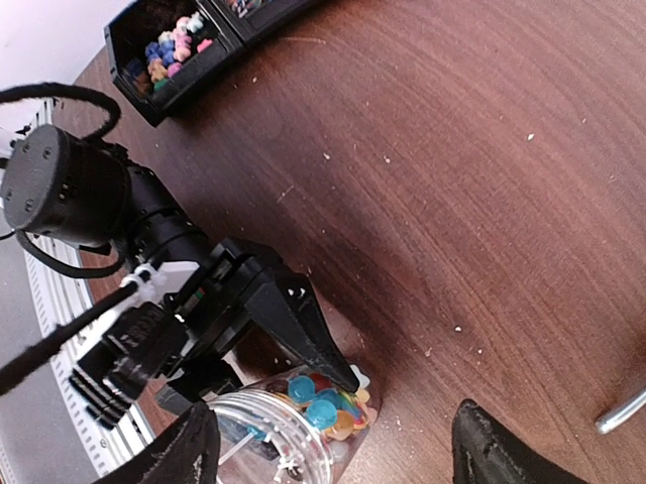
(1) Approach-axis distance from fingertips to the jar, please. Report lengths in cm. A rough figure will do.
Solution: Around 3 cm forward.
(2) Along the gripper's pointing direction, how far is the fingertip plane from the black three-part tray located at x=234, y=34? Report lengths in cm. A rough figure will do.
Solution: 26 cm or so.
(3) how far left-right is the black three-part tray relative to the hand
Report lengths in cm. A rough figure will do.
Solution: It comes to 9 cm left.
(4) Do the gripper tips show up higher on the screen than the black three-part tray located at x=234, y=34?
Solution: No.
